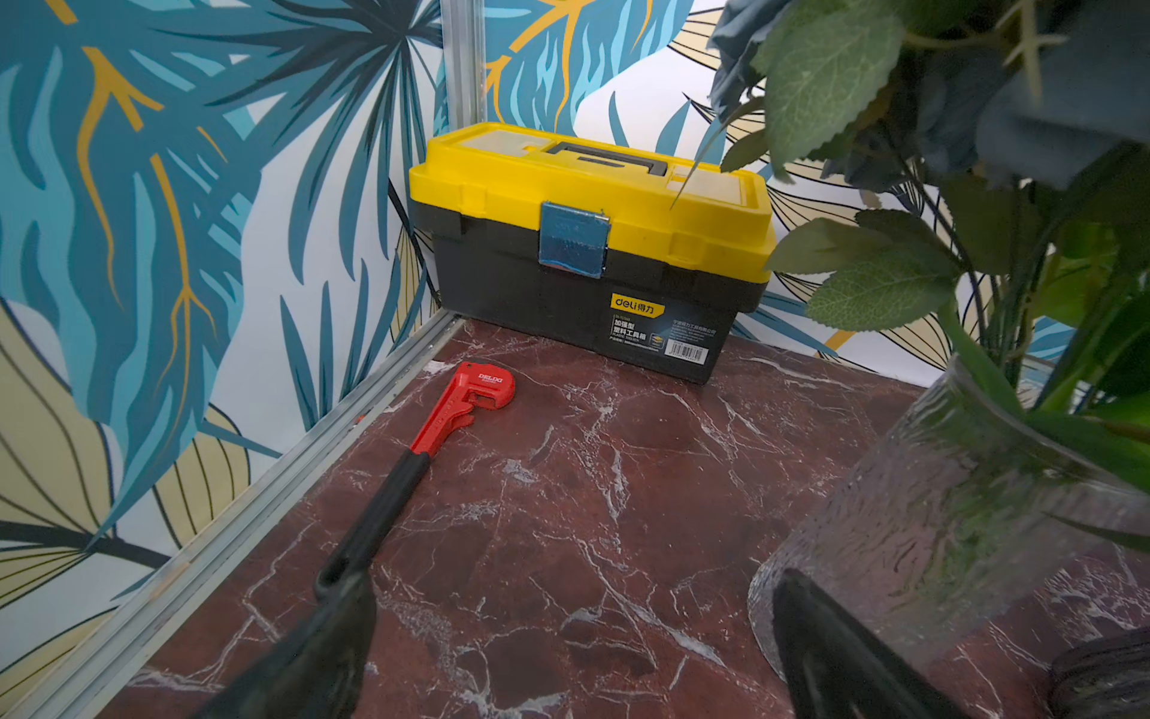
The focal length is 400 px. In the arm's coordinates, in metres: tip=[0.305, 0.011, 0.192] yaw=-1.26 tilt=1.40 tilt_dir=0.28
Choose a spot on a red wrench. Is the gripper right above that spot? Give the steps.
Red wrench: at (481, 385)
Going straight down, the gripper lands: below the image
Error right in the image ≈ -0.061 m
Error up in the image ≈ 0.244 m
Image right, in the arm's axes = (cos(yaw), sin(yaw)) = (cos(-1.26), sin(-1.26)) = (0.306, -0.952)
Image up, in the arm's axes = (-sin(yaw), cos(yaw)) = (0.952, 0.306)
Move = error right · image right + error up · image up = -0.061 · (0.306, -0.952) + 0.244 · (0.952, 0.306) = (0.214, 0.133) m
New position = tip + move = (0.305, 0.011) + (0.214, 0.133) = (0.519, 0.144) m
Length of the move = √(0.214² + 0.133²) = 0.252 m
Lined up (within 0.02 m)? 0.252 ≥ 0.02, so no
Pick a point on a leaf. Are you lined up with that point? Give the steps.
Leaf: at (824, 243)
Going straight down, the gripper lands: below the image
Error right in the image ≈ 0.101 m
Error up in the image ≈ 0.117 m
Image right, in the arm's axes = (cos(yaw), sin(yaw)) = (cos(-1.26), sin(-1.26)) = (0.306, -0.952)
Image up, in the arm's axes = (-sin(yaw), cos(yaw)) = (0.952, 0.306)
Move = error right · image right + error up · image up = 0.101 · (0.306, -0.952) + 0.117 · (0.952, 0.306) = (0.142, -0.060) m
New position = tip + move = (0.305, 0.011) + (0.142, -0.060) = (0.447, -0.049) m
Length of the move = √(0.142² + (-0.060)²) = 0.154 m
Lined up (within 0.02 m)? 0.154 ≥ 0.02, so no
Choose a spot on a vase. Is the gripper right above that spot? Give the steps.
Vase: at (932, 540)
Going straight down, the gripper lands: below the image
Error right in the image ≈ 0.161 m
Error up in the image ≈ 0.047 m
Image right, in the arm's axes = (cos(yaw), sin(yaw)) = (cos(-1.26), sin(-1.26)) = (0.306, -0.952)
Image up, in the arm's axes = (-sin(yaw), cos(yaw)) = (0.952, 0.306)
Move = error right · image right + error up · image up = 0.161 · (0.306, -0.952) + 0.047 · (0.952, 0.306) = (0.094, -0.139) m
New position = tip + move = (0.305, 0.011) + (0.094, -0.139) = (0.399, -0.128) m
Length of the move = √(0.094² + (-0.139)²) = 0.168 m
Lined up (within 0.02 m)? 0.168 ≥ 0.02, so no
